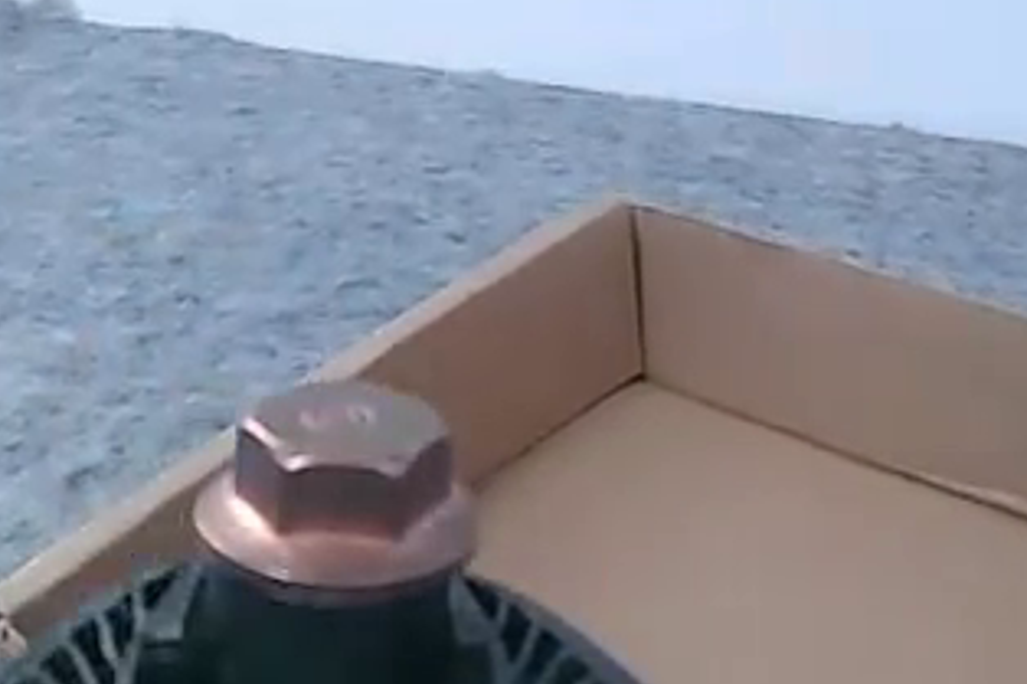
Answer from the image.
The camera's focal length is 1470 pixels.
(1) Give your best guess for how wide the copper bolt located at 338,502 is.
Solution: 2.1 cm
